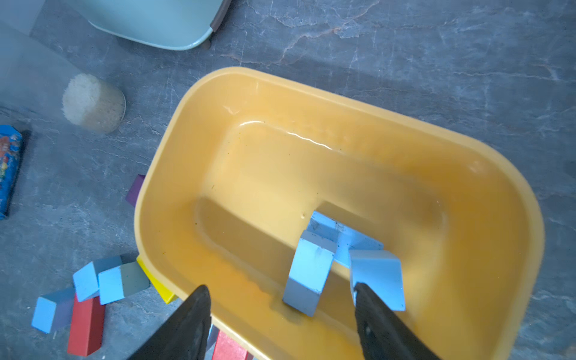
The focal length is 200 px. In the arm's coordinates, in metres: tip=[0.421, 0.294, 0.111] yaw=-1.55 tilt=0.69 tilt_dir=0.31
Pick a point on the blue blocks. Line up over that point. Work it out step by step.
Blue blocks: at (307, 274)
Going straight down, the gripper lands at: (302, 264)
Error right in the image ≈ 0.004 m
Error up in the image ≈ -0.007 m
Image right, in the arm's axes = (cos(yaw), sin(yaw)) = (cos(-1.55), sin(-1.55)) = (0.021, -1.000)
Image up, in the arm's axes = (-sin(yaw), cos(yaw)) = (1.000, 0.021)
Move = error right × image right + error up × image up = 0.004 × (0.021, -1.000) + (-0.007) × (1.000, 0.021) = (-0.007, -0.004) m
New position = tip + move = (0.421, 0.294) + (-0.007, -0.004) = (0.414, 0.290) m
Length of the move = √((-0.007)² + (-0.004)²) = 0.008 m
Already lined up (within 0.02 m)? 0.008 < 0.02, so yes
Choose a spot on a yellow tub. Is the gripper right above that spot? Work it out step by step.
Yellow tub: at (249, 81)
Going straight down, the gripper lands at: (302, 264)
Error right in the image ≈ -0.035 m
Error up in the image ≈ 0.132 m
Image right, in the arm's axes = (cos(yaw), sin(yaw)) = (cos(-1.55), sin(-1.55)) = (0.021, -1.000)
Image up, in the arm's axes = (-sin(yaw), cos(yaw)) = (1.000, 0.021)
Move = error right × image right + error up × image up = -0.035 × (0.021, -1.000) + 0.132 × (1.000, 0.021) = (0.131, 0.038) m
New position = tip + move = (0.421, 0.294) + (0.131, 0.038) = (0.552, 0.332) m
Length of the move = √(0.131² + 0.038²) = 0.136 m
Lined up (within 0.02 m)? 0.136 ≥ 0.02, so no
